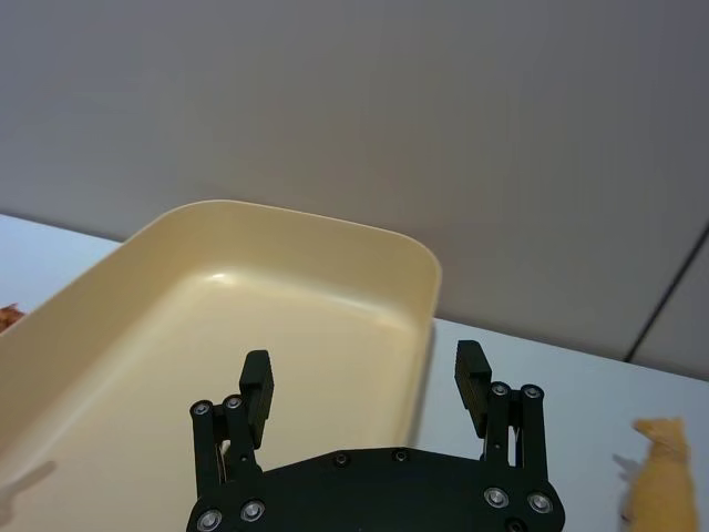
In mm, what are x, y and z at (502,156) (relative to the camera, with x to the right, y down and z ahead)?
(108, -81, 322)

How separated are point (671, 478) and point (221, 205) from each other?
15.05 inches

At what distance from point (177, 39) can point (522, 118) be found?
266 millimetres

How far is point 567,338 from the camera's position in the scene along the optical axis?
0.40 metres

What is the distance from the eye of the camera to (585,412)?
1.114ft

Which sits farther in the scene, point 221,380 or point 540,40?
point 221,380

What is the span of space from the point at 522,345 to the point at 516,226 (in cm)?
11.1

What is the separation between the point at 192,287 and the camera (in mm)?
419

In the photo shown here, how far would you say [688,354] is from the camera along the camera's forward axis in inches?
14.79

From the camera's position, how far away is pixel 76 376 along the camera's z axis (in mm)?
321

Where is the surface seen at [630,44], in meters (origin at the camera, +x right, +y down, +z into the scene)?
(0.168, -0.135, 0.264)

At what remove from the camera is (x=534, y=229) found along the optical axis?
34.8cm

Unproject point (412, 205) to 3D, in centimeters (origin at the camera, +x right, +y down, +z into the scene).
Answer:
(4.7, -5.0, 36.5)

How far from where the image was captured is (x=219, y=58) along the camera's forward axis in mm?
335

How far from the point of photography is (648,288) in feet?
1.15

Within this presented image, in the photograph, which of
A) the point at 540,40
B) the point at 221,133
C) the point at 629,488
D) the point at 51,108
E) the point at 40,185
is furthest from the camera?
the point at 40,185

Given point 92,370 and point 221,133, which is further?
point 221,133

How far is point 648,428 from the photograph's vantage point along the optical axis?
26.3 cm

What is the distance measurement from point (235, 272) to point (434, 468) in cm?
35.2

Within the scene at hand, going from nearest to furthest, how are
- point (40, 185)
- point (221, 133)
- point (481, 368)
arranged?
1. point (481, 368)
2. point (221, 133)
3. point (40, 185)

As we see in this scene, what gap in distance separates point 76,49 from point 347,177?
25.2 cm

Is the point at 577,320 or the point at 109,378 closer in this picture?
the point at 109,378

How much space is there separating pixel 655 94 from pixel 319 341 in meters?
0.30
